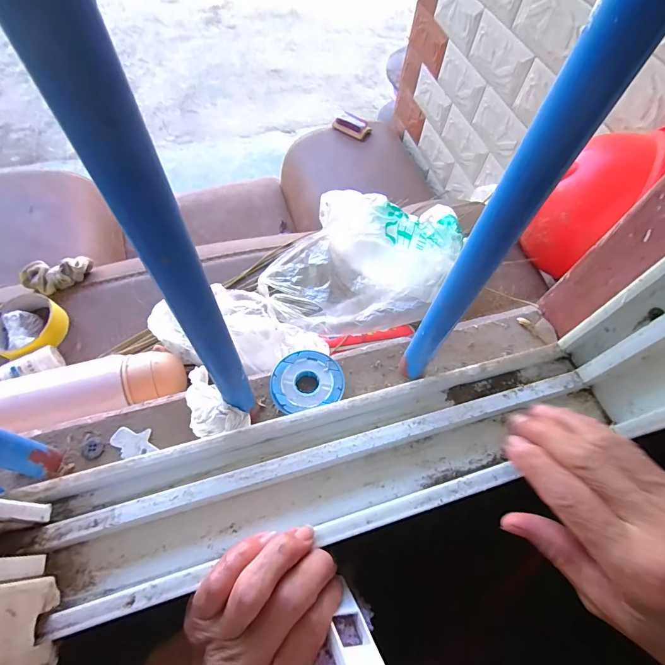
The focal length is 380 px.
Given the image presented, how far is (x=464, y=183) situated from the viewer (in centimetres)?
105.3

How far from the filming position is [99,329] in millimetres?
503

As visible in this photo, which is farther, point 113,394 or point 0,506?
point 113,394

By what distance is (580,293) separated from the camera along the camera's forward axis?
30.9 cm

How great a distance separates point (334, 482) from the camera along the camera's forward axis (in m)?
0.259

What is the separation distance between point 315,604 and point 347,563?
0.995 ft

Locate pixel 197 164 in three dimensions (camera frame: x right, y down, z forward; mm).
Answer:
(-824, -1020, 2288)

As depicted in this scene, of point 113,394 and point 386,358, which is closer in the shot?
point 386,358

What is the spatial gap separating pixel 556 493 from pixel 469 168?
0.989 meters

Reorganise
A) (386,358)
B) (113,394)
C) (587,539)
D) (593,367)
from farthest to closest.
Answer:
(113,394)
(386,358)
(593,367)
(587,539)

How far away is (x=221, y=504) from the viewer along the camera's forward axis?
248 mm

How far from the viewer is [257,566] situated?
0.632 feet

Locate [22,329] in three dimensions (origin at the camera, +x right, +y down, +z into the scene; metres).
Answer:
(-0.398, -0.004, 0.482)

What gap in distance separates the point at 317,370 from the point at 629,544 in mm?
213

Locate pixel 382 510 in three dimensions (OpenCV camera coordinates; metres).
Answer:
(0.031, 0.109, 0.232)

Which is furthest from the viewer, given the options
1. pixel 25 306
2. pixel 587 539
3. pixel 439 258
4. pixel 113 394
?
pixel 25 306

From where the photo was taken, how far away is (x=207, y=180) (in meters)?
2.269

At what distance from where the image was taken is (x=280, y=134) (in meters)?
2.390

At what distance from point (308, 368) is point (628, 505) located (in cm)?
21.4

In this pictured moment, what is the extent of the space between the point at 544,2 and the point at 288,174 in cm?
81.3

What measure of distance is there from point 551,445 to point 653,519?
51mm

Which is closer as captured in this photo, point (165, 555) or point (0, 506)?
point (0, 506)

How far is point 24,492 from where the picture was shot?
0.740 feet
